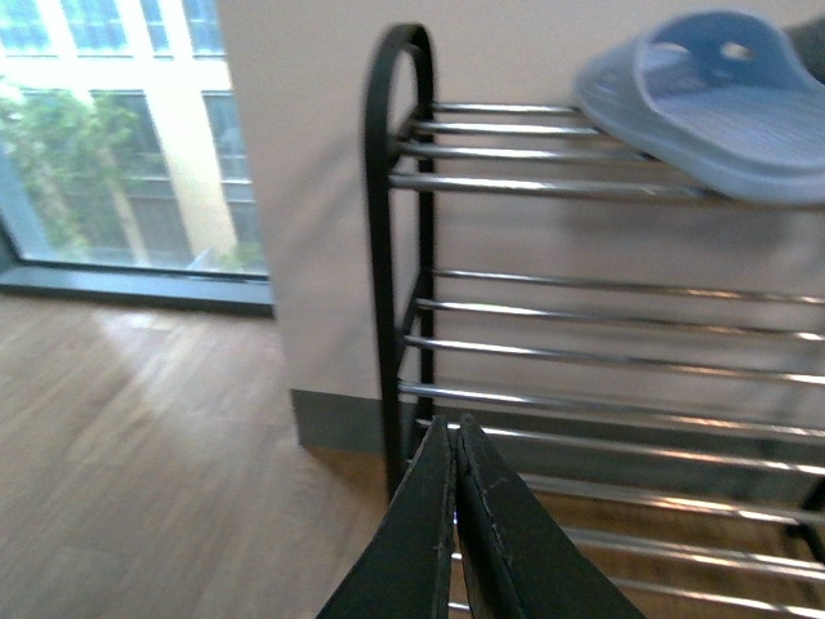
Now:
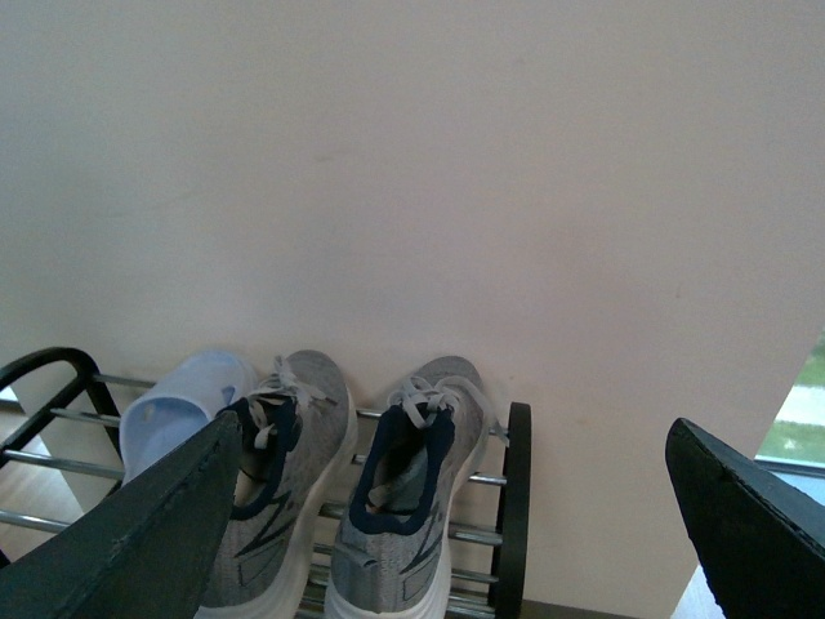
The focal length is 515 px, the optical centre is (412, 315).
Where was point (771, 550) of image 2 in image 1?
on the gripper
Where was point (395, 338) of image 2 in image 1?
hidden
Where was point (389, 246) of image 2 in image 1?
hidden
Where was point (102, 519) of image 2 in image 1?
on the gripper
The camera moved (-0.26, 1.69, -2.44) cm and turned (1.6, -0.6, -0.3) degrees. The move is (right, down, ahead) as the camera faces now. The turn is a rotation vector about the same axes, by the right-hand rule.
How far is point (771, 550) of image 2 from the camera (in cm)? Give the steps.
Match in image 1: it moves with the camera, so can't triangulate
Depth: about 7.2 cm
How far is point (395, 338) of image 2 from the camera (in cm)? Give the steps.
Match in image 1: hidden, so can't triangulate
Depth: about 50.4 cm
